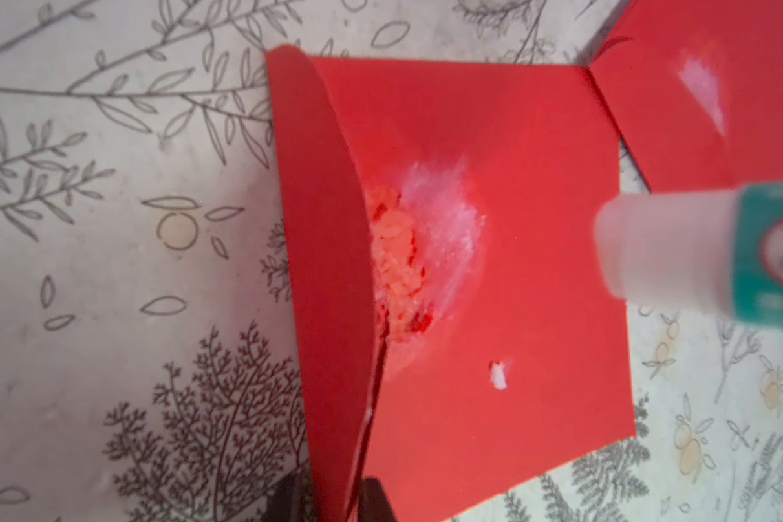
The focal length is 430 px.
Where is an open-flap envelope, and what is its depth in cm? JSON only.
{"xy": [449, 169], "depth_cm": 10.6}
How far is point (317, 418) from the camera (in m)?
0.09
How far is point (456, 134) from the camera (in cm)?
10.6
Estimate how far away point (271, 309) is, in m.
0.09
